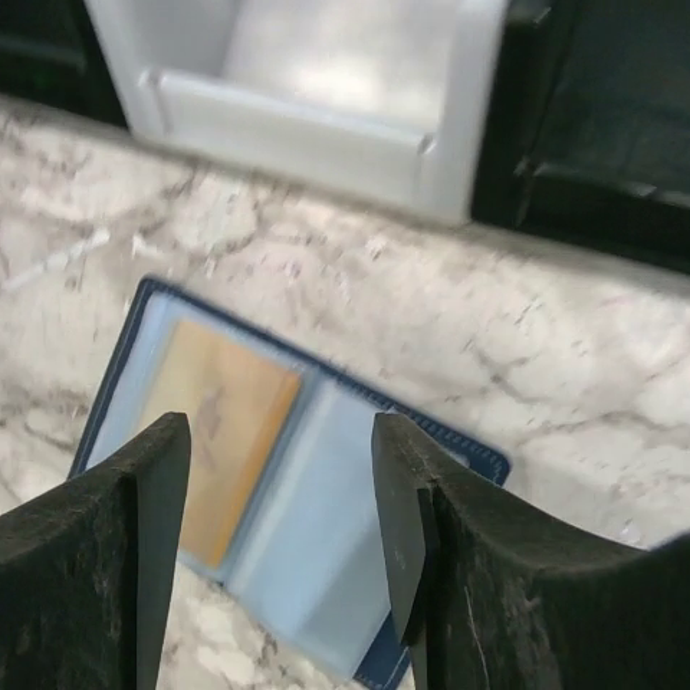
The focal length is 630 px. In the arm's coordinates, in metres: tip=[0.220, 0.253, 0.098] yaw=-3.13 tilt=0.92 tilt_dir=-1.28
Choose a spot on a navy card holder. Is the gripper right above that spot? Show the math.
Navy card holder: pixel (278, 538)
Where the gripper would land: (364, 397)
Offset right in the image ≈ -0.034 m
Offset up in the image ≈ -0.053 m
Image right, in the arm's axes = (cos(yaw), sin(yaw)) = (cos(-3.13), sin(-3.13)) = (-1.000, -0.012)
Image up, in the arm's axes = (-sin(yaw), cos(yaw)) = (0.012, -1.000)
Move = offset right × image right + offset up × image up = -0.034 × (-1.000, -0.012) + (-0.053) × (0.012, -1.000) = (0.033, 0.053) m
Target = tip + move = (0.220, 0.253) + (0.033, 0.053) = (0.253, 0.306) m
Distance to move = √(0.033² + 0.053²) = 0.062 m
Lined up (within 0.02 m)? 0.062 ≥ 0.02, so no
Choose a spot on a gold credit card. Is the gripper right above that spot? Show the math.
Gold credit card: pixel (219, 384)
Where the gripper would land: (364, 397)
Offset right in the image ≈ -0.057 m
Offset up in the image ≈ 0.005 m
Image right, in the arm's axes = (cos(yaw), sin(yaw)) = (cos(-3.13), sin(-3.13)) = (-1.000, -0.012)
Image up, in the arm's axes = (-sin(yaw), cos(yaw)) = (0.012, -1.000)
Move = offset right × image right + offset up × image up = -0.057 × (-1.000, -0.012) + 0.005 × (0.012, -1.000) = (0.057, -0.004) m
Target = tip + move = (0.220, 0.253) + (0.057, -0.004) = (0.277, 0.249) m
Distance to move = √(0.057² + (-0.004)²) = 0.057 m
Lined up (within 0.02 m)? 0.057 ≥ 0.02, so no
